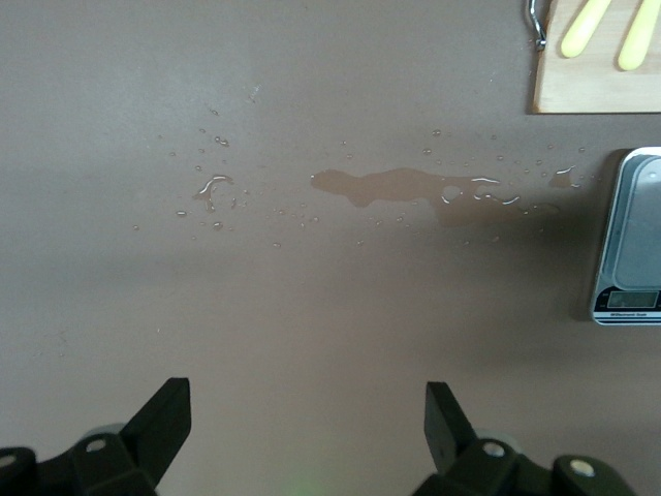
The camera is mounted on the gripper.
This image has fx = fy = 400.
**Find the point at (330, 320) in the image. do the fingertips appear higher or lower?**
The fingertips are lower in the image.

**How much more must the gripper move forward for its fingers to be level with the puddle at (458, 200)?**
29.1cm along the approach axis.

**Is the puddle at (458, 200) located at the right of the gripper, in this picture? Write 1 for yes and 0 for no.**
1

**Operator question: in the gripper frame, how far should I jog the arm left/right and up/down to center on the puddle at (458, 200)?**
Move 14.8cm right and 9.4cm up.

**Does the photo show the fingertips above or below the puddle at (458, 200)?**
The fingertips appear below the puddle at (458, 200) in the photo.

